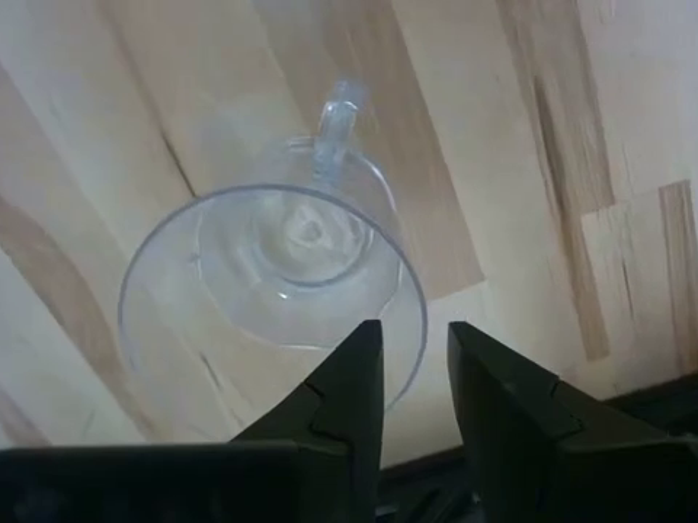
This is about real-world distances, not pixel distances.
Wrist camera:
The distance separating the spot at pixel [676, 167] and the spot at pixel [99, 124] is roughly 22.0 centimeters.
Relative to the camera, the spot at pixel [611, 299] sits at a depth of 19.7 centimeters.
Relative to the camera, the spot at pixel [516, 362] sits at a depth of 8.2 centimeters.
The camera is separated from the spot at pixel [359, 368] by 7.8 centimeters.
